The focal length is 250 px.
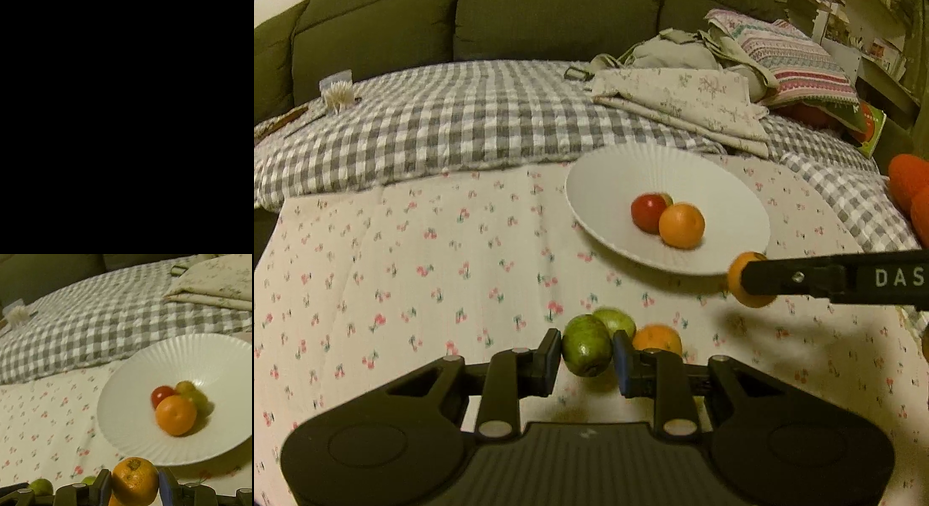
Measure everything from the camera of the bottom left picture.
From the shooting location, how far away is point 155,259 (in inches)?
31.22

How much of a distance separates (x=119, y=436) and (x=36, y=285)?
3.114 ft

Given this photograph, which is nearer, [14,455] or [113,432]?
[113,432]

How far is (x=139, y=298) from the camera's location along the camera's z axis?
1.631 ft

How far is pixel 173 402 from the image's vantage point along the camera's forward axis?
0.253m

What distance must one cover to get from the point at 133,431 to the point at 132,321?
236 mm

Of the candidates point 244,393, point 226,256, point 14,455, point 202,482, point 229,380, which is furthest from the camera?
point 226,256

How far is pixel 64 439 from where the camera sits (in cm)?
34.5

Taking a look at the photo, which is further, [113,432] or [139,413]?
[139,413]

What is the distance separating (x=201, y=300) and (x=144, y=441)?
10.61 inches

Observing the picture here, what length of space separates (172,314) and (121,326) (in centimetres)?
9.6

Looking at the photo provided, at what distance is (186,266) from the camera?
1.891 ft

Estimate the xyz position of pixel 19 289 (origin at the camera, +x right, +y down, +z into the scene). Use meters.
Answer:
(-0.491, -0.429, 1.035)

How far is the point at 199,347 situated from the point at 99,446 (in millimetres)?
193

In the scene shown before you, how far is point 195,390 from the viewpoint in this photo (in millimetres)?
299

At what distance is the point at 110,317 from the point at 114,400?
0.716 ft

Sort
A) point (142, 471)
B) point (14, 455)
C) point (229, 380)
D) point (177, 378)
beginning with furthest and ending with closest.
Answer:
point (14, 455)
point (177, 378)
point (229, 380)
point (142, 471)

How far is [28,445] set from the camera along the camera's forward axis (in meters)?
0.371

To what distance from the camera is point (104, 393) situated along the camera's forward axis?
32.7 cm

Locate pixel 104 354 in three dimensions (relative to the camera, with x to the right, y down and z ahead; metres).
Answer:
(-0.038, -0.046, 0.450)

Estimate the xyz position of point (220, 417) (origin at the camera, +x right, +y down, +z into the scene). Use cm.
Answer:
(10.5, 4.0, 26.4)

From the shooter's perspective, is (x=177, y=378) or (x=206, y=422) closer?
(x=206, y=422)

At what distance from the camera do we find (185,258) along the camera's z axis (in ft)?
2.390
